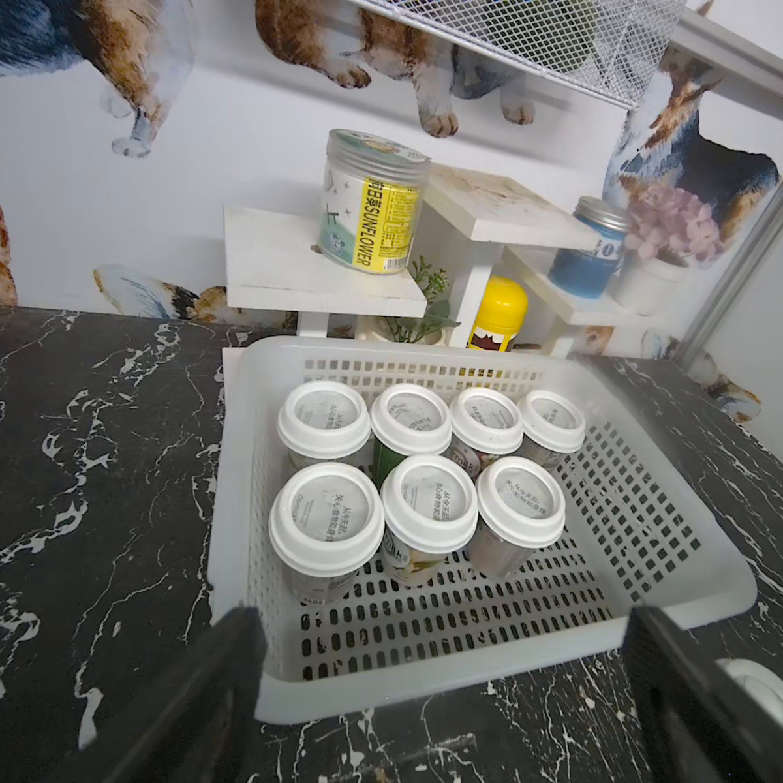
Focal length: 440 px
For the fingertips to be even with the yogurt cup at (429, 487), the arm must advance 0.19 m.
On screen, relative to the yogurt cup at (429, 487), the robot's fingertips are lower.
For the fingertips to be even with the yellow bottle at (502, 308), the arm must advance 0.41 m.
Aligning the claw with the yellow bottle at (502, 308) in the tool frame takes 0.06 m right and 0.06 m down.
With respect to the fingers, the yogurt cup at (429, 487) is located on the left.
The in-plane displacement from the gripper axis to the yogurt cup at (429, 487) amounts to 0.01 m left and 0.12 m down.
